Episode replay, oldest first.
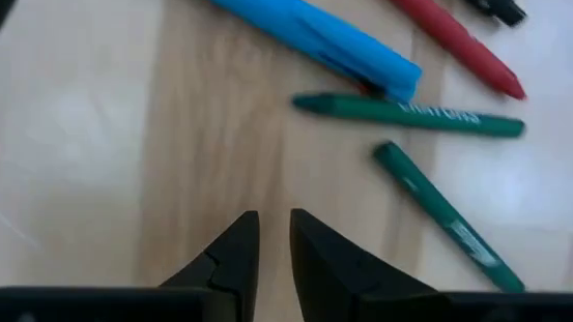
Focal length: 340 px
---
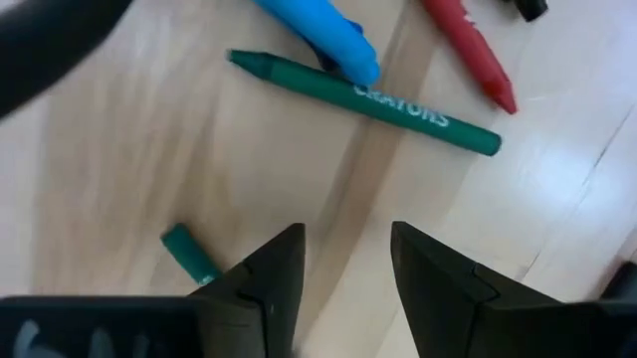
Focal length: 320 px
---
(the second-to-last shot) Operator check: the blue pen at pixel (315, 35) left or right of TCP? Right.
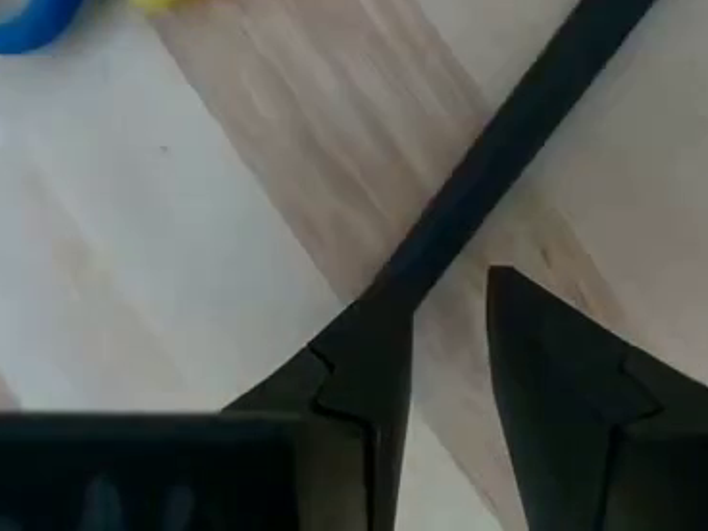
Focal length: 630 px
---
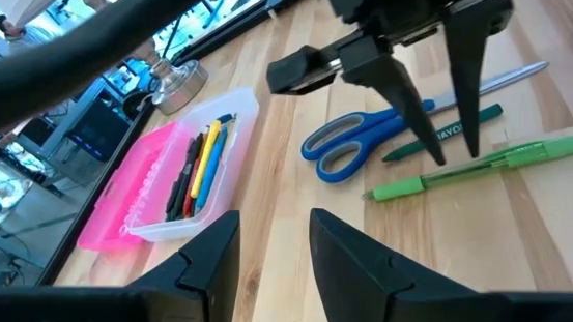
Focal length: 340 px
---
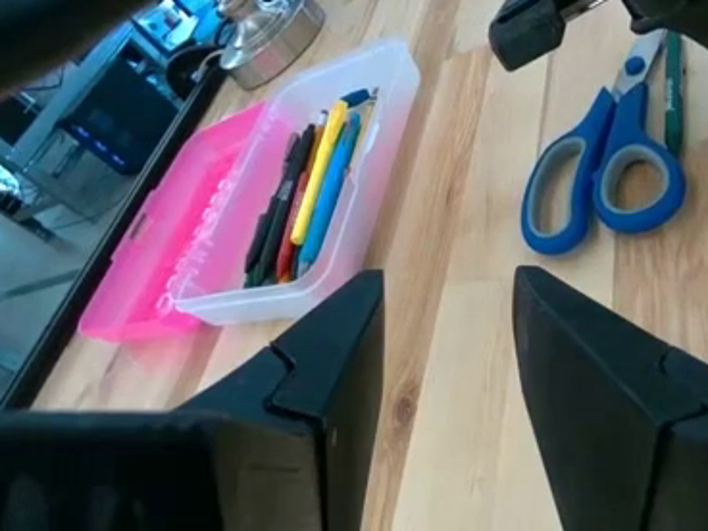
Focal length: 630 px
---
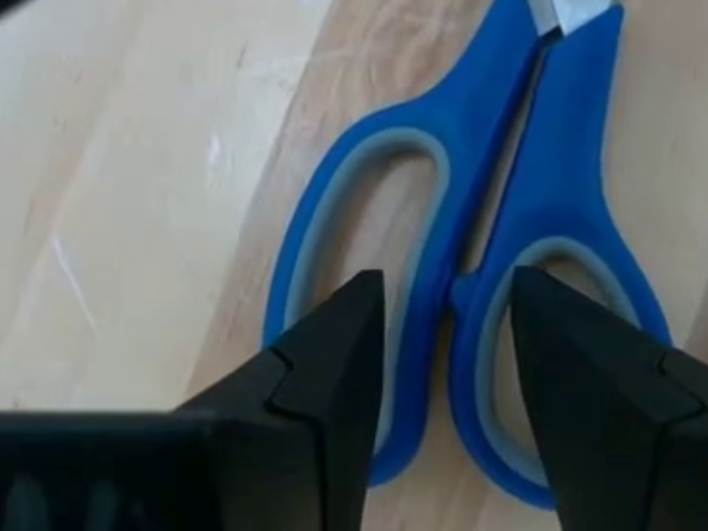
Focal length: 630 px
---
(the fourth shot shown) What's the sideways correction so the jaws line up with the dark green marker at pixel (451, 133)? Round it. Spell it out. Right by fifteen centimetres.
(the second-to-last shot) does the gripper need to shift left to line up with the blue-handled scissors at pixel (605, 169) No.
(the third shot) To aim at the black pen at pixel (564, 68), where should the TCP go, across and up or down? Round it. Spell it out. Right by two centimetres, then up by four centimetres.
